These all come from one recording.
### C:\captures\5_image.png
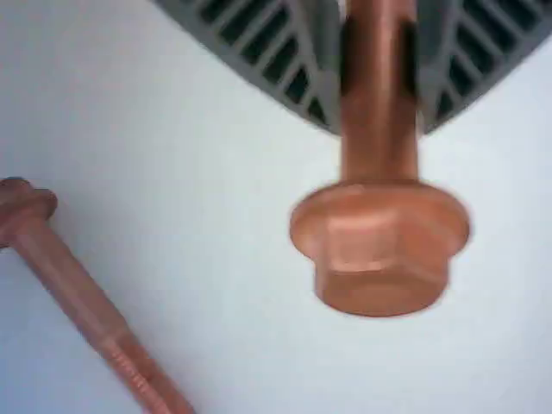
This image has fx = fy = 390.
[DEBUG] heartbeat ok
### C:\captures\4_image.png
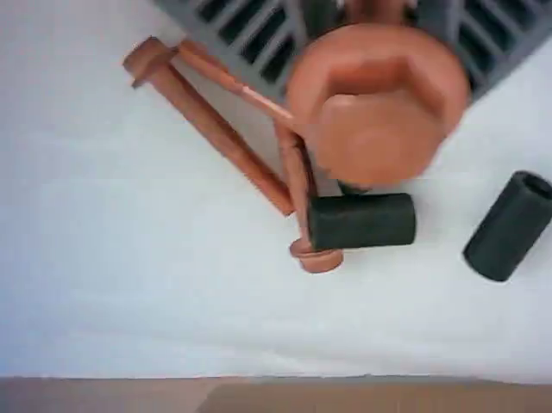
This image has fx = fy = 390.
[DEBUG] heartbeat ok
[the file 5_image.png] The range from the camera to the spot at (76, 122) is 21.8 centimeters.
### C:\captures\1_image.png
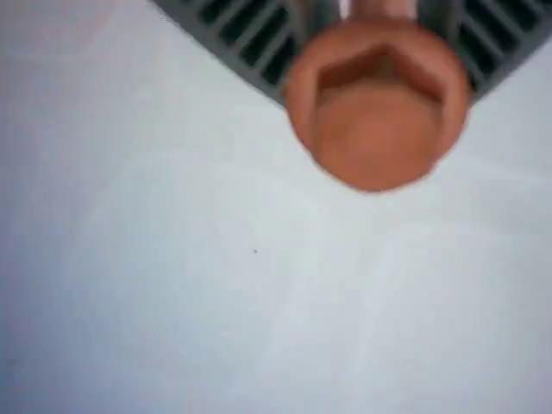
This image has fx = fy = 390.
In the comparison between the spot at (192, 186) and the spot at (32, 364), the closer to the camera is the spot at (192, 186).
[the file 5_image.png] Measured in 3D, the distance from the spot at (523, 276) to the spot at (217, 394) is 20.2 centimeters.
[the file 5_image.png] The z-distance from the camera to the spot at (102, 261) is 23.4 centimeters.
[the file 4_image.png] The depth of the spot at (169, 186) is 19.9 centimeters.
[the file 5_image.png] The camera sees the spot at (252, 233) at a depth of 22.9 centimeters.
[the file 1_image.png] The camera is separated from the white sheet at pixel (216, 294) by 23.3 centimeters.
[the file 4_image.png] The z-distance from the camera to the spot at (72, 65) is 18.2 centimeters.
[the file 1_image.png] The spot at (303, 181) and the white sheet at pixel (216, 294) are 8.7 centimeters apart.
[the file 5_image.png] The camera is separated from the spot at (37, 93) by 21.4 centimeters.
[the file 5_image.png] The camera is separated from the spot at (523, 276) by 23.4 centimeters.
